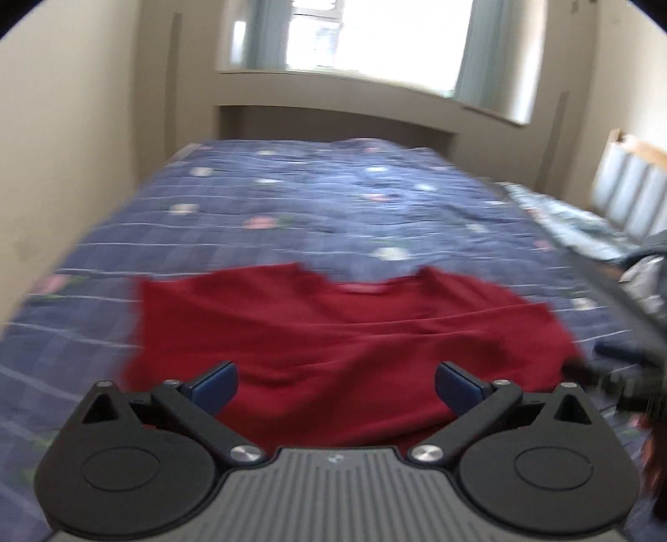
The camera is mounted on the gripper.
**Question:** I'd like the distance from the camera to the surface at (394,182). Use inches. Just the number.
**Answer:** 31.5

**Question:** what depth is the surface at (223,126) at
Use inches. Just the number.
**Answer:** 61.1

**Question:** distance camera the surface at (277,377)
Use inches. Just the number.
**Answer:** 9.2

**Question:** Estimate depth: the surface at (209,197). Use inches. Just the number.
**Answer:** 22.7

**Question:** Give the depth of the surface at (202,245) relative to the camera. Use inches. Just the number.
**Answer:** 16.6

**Question:** the depth at the surface at (211,68)? Use inches. Just the number.
**Answer:** 49.1

**Question:** distance from camera to the surface at (355,94)? Use inches. Just the number.
**Answer:** 56.2

